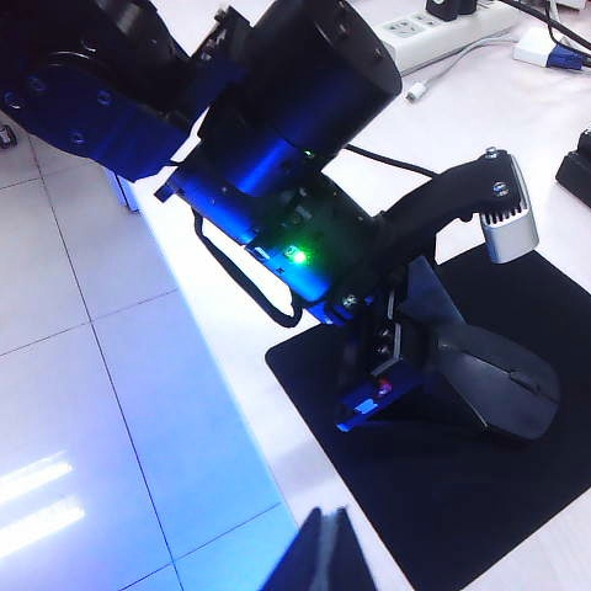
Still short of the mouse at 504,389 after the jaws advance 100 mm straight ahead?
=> Yes
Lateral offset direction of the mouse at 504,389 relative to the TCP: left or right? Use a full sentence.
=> With respect to the fingers, the mouse at 504,389 is located on the right.
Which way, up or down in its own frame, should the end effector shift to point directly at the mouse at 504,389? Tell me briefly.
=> Move down.
